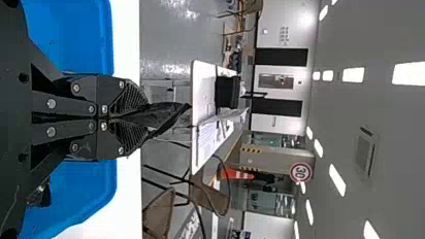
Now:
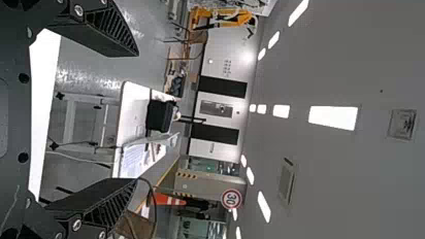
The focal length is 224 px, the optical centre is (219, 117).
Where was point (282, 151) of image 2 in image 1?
[356, 120]
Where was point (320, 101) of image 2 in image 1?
[409, 57]
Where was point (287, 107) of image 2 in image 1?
[361, 70]
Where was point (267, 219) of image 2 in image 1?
[342, 193]
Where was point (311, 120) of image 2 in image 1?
[395, 80]
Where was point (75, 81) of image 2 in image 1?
[146, 68]
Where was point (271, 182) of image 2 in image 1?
[346, 155]
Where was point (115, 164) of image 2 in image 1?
[193, 142]
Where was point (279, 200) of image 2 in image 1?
[355, 173]
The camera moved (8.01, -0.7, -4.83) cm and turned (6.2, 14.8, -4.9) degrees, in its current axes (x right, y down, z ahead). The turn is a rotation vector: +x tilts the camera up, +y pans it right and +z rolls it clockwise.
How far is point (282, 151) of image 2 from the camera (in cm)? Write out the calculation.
Match in image 1: (356, 120)
Lens distortion: small
Corrected for the turn = (356, 120) rotated by (-6.2, -14.8, 4.9) degrees = (285, 151)
Parallax in x = 285 − 282 = 3 px, too small to triangulate
Depth ≈ 467.6 cm
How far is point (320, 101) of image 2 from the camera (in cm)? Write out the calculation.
Match in image 1: (409, 57)
Lens distortion: small
Corrected for the turn = (409, 57) rotated by (-6.2, -14.8, 4.9) degrees = (326, 101)
Parallax in x = 326 − 320 = 6 px, too small to triangulate
Depth ≈ 339.9 cm
